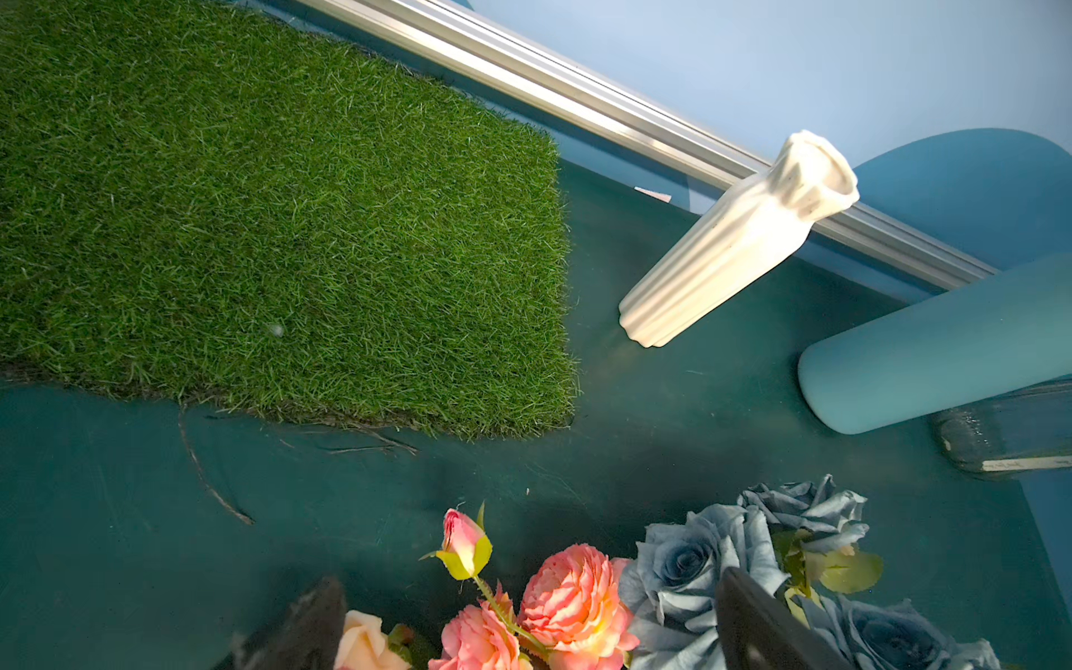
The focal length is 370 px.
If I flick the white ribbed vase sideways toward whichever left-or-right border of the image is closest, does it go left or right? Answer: right
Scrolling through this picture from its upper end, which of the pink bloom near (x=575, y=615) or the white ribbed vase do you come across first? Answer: the white ribbed vase
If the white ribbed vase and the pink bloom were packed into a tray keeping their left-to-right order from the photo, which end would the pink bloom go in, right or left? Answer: left
